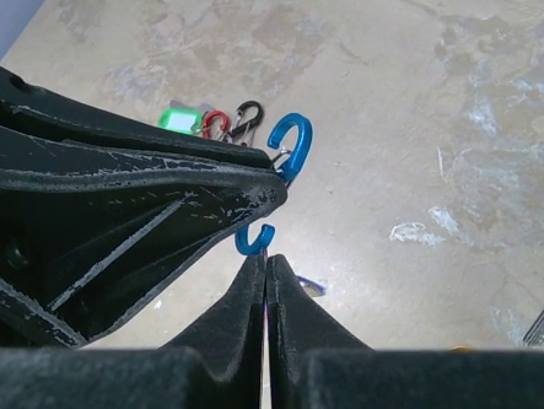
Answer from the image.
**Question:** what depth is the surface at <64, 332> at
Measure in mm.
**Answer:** Roughly 136 millimeters from the viewpoint.

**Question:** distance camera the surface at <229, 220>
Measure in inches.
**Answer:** The camera is 6.2 inches from the surface at <229, 220>.

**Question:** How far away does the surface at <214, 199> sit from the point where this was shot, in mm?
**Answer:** About 148 millimeters.

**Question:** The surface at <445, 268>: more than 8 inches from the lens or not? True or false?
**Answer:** True.

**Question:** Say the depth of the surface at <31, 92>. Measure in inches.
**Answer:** It's roughly 5.0 inches from the lens.

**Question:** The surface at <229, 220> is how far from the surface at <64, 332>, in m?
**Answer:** Approximately 0.059 meters.

